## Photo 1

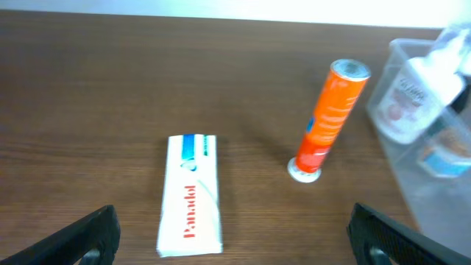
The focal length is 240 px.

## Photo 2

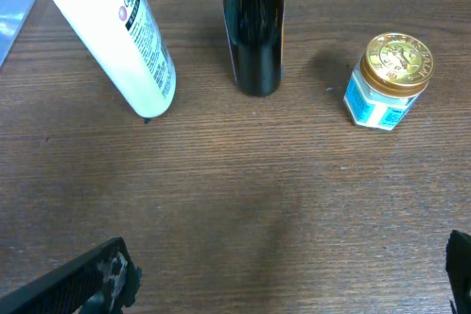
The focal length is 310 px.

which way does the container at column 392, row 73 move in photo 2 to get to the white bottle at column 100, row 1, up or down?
up
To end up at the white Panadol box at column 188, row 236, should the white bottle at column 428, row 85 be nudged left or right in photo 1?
left
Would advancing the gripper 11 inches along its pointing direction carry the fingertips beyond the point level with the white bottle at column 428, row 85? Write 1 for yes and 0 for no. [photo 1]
1
